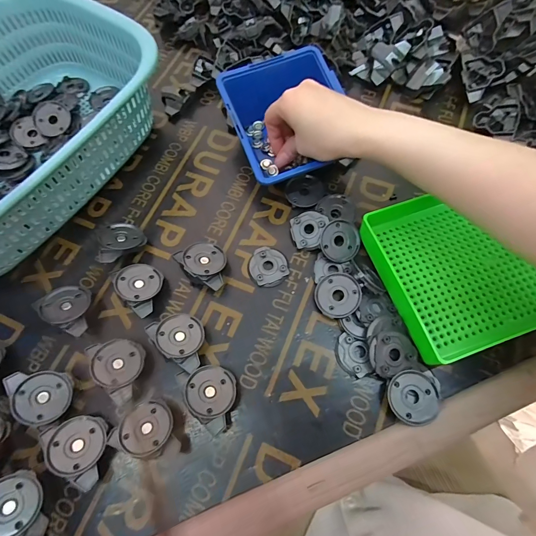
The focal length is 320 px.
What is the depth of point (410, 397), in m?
0.267
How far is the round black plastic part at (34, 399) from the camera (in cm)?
27.7
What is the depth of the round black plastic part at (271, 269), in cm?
33.0
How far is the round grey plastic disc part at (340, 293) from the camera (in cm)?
30.6
